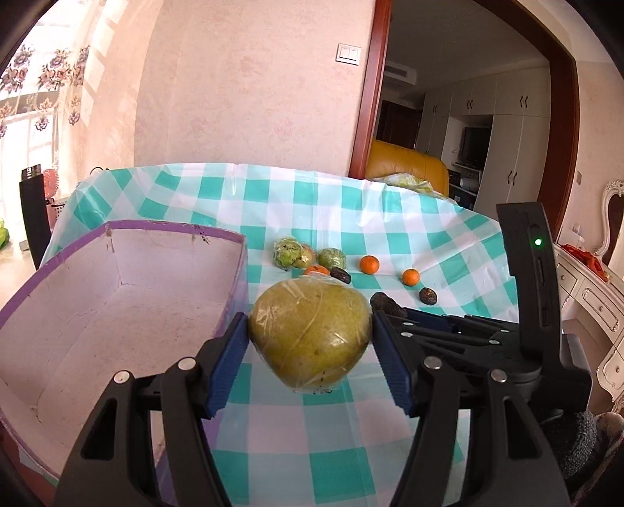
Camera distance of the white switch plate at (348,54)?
about 675 millimetres
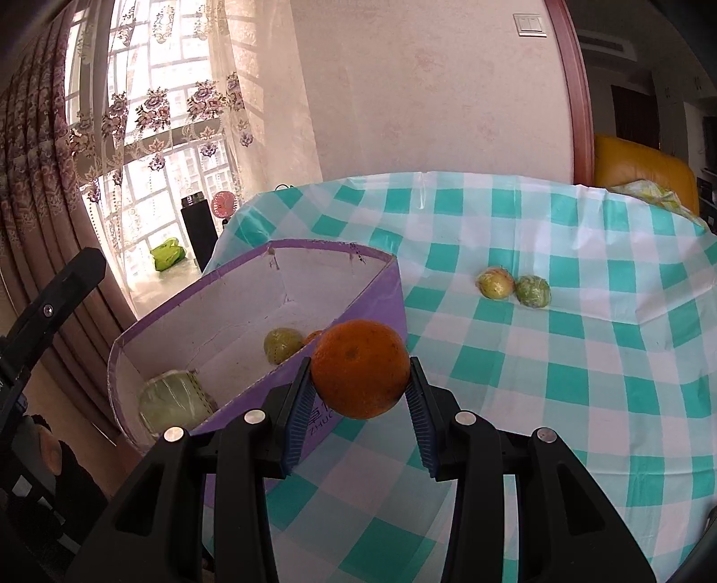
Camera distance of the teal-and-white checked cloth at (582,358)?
about 256 millimetres
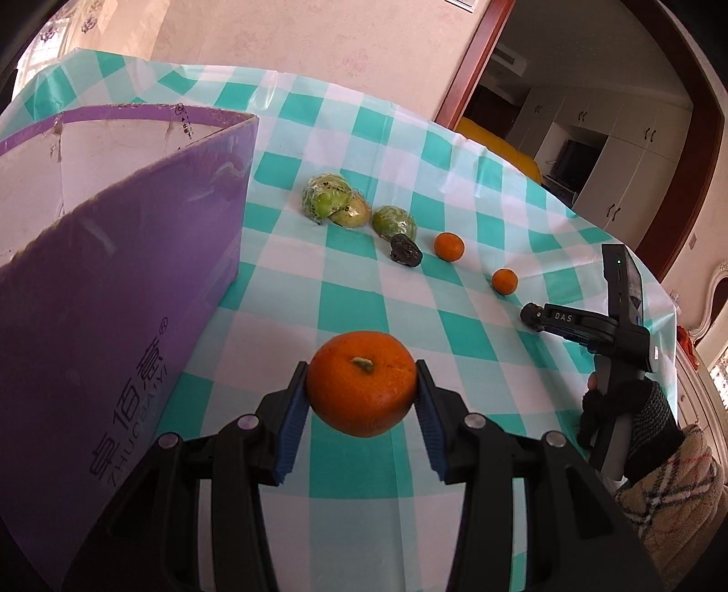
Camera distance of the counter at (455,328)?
about 256 millimetres
